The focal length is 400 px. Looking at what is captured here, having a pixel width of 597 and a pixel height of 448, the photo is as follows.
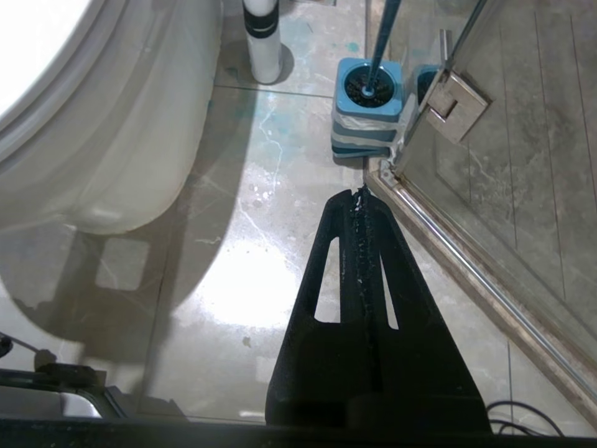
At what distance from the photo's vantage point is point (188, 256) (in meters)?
0.699

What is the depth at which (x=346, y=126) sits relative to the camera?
0.631 metres

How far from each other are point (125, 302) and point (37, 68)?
0.466 metres

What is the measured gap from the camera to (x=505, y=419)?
2.076 ft

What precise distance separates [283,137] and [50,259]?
465 millimetres

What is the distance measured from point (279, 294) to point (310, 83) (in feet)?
1.431

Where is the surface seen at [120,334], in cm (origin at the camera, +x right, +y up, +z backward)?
(-29.0, -18.0, -65.5)

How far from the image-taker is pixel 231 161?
0.759 metres

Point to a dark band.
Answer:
(263, 32)

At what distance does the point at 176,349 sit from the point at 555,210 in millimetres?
583

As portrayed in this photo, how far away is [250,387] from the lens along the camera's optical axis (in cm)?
63.3

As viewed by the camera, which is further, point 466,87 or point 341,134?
point 341,134

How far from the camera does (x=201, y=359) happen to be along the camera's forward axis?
64.6 cm

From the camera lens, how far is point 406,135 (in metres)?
0.603

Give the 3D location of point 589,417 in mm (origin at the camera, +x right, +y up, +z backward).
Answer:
(475, -316, -618)

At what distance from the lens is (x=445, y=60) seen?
42.4 centimetres

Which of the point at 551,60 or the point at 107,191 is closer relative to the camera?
the point at 551,60
